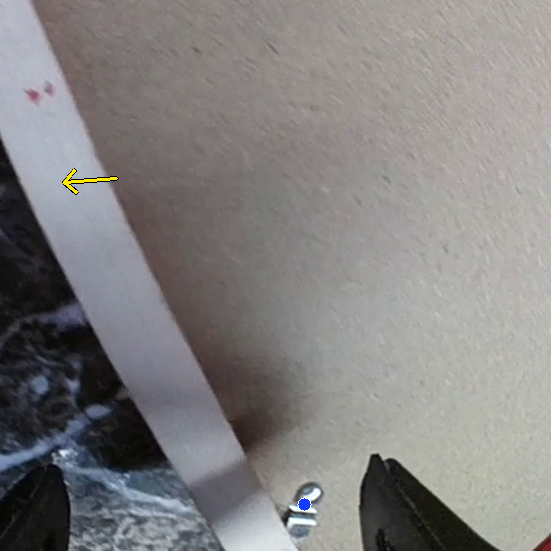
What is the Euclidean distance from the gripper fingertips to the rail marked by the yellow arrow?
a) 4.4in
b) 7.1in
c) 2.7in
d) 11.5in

c)

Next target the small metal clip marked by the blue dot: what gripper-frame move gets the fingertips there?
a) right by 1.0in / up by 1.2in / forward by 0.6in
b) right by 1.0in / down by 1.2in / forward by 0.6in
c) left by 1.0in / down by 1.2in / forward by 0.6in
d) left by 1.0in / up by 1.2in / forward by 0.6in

b)

